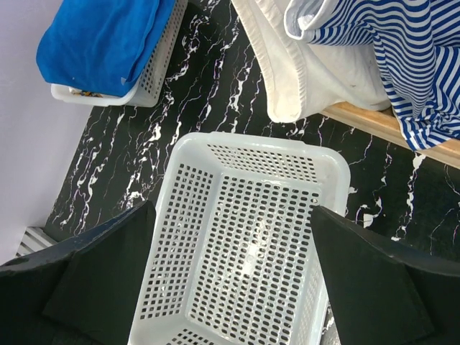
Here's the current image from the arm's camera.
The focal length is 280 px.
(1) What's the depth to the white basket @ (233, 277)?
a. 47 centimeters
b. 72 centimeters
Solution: a
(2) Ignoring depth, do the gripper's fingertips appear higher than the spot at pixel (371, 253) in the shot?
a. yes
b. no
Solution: a
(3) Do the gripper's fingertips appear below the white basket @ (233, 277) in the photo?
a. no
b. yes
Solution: a
